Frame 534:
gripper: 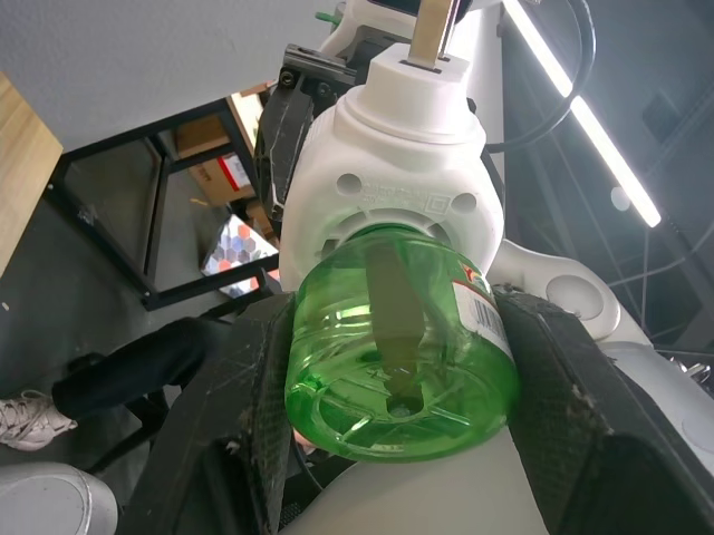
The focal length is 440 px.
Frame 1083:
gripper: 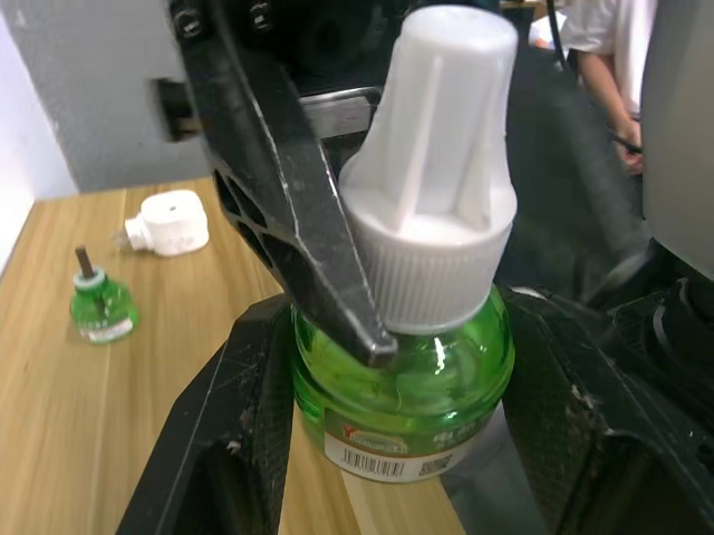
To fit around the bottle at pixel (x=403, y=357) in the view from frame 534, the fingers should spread four centimetres.
